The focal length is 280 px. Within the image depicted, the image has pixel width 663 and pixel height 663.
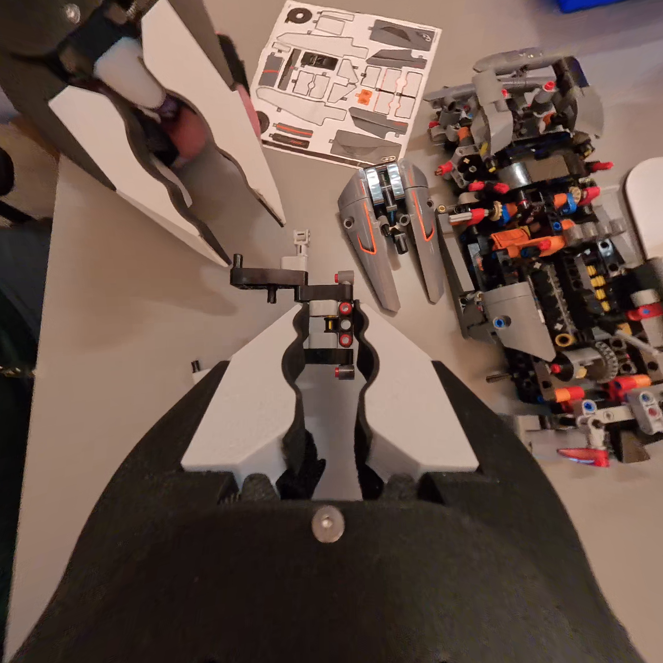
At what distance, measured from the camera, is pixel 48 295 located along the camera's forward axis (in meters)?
0.22

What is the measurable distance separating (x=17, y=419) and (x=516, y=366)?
14.90 inches

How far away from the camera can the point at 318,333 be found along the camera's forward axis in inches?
5.59

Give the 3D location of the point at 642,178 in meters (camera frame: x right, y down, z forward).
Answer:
(0.243, -0.119, 0.217)

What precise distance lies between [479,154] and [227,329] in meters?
0.23

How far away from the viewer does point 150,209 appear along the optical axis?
0.495 ft

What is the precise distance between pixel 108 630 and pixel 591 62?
0.43 m

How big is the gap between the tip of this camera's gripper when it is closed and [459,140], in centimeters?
16.8

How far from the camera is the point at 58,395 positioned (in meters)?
0.20

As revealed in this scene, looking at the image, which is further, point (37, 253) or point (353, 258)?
point (37, 253)

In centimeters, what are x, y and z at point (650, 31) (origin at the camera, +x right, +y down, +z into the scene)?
(28.4, -26.7, 24.7)

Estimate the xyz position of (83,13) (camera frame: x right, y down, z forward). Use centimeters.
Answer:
(-10.5, -13.5, 11.8)

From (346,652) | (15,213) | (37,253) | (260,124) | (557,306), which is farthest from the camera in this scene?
(15,213)

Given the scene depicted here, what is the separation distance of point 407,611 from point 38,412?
0.909 feet

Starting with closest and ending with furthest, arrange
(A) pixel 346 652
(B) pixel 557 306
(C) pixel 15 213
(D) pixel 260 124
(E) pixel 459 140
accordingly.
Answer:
(A) pixel 346 652 → (B) pixel 557 306 → (E) pixel 459 140 → (D) pixel 260 124 → (C) pixel 15 213

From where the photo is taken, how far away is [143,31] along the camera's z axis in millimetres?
124

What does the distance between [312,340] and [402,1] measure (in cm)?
34.6

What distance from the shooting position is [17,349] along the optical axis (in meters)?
0.25

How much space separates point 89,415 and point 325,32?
383 mm

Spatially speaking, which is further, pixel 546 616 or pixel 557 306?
pixel 557 306

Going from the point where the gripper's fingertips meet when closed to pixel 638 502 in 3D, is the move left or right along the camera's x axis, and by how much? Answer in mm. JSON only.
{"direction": "right", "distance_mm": 196}

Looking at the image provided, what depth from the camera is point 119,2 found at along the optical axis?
124 millimetres

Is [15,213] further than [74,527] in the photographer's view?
Yes

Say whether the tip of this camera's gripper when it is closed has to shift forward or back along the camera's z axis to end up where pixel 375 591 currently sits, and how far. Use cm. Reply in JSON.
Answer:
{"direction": "back", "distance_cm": 11.1}

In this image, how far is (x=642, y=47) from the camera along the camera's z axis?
24.4 centimetres

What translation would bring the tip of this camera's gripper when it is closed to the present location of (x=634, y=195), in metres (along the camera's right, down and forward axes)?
(0.233, -0.090, 0.062)

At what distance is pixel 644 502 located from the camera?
0.582ft
